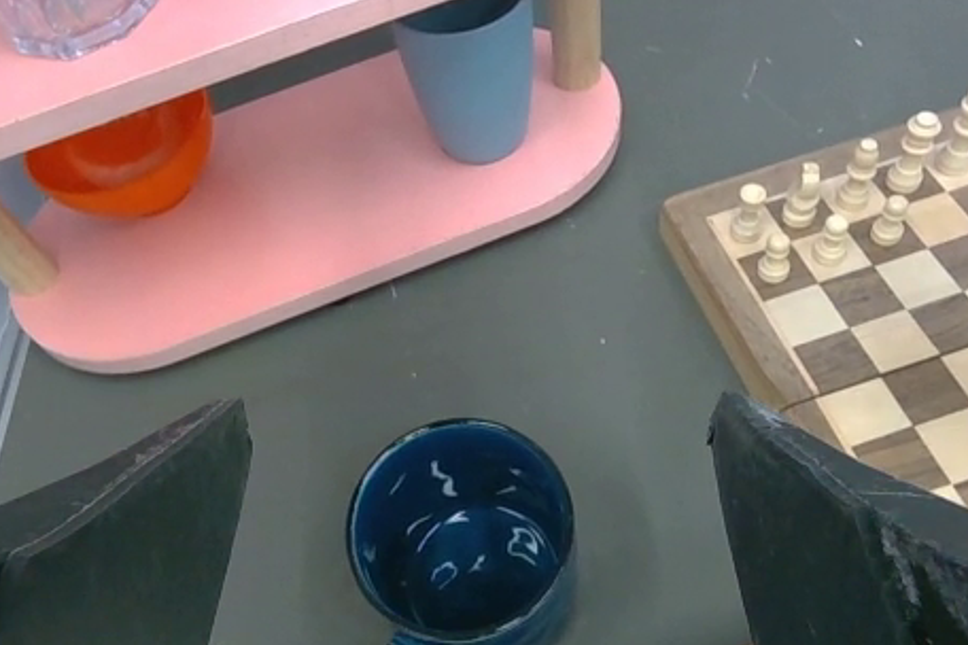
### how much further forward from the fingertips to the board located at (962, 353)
About 157 mm

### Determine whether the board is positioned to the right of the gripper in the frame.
Yes

